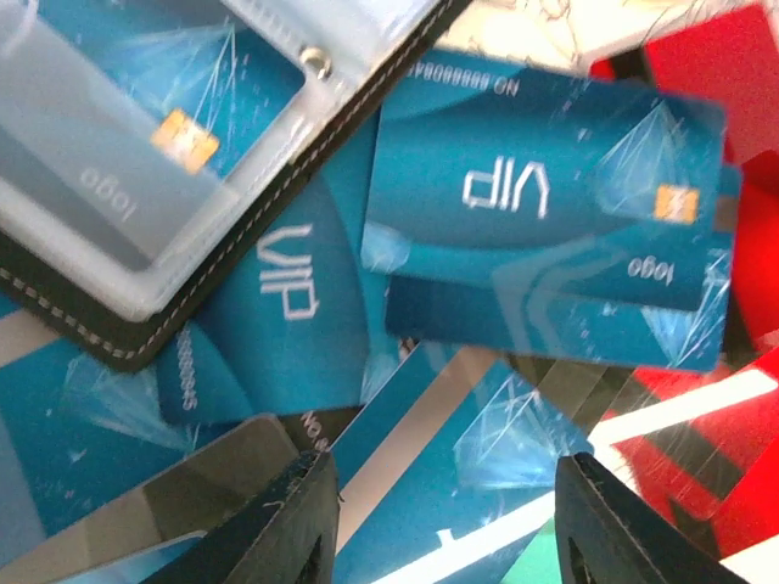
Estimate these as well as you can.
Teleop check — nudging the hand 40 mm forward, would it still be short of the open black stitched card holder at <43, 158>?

no

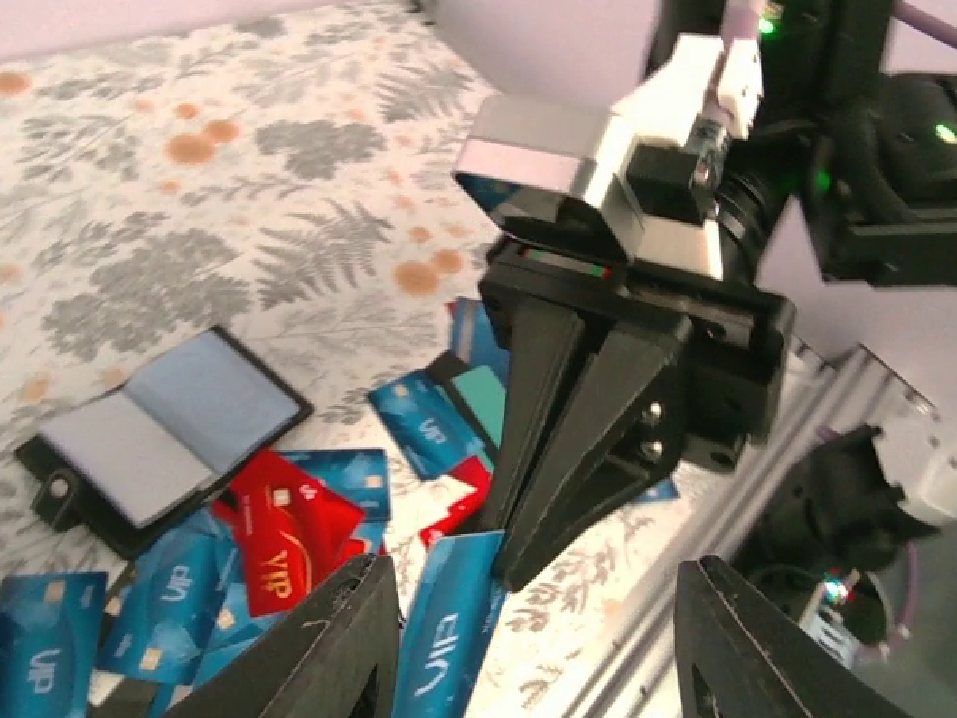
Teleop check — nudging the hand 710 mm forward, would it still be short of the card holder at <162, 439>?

no

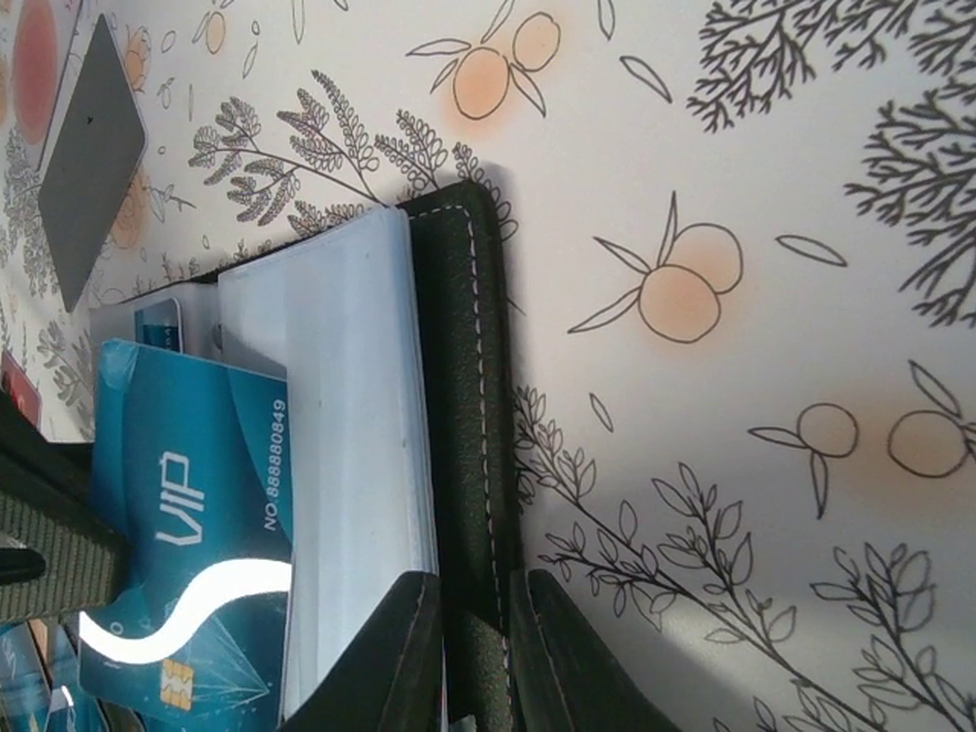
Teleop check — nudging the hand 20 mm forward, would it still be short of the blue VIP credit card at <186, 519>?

yes

